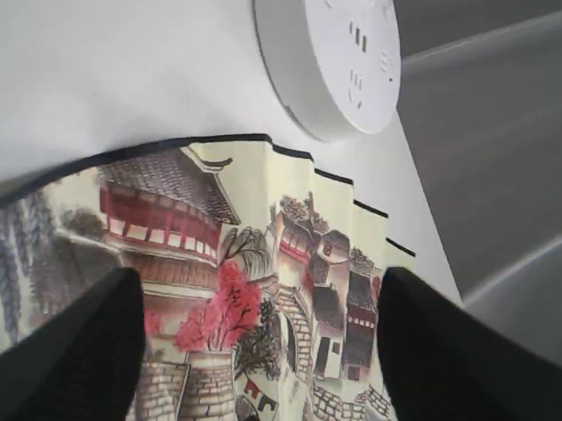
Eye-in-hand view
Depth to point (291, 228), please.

About 29.8 centimeters.

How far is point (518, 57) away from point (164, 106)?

About 108.1 centimeters.

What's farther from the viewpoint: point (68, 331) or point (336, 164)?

Point (336, 164).

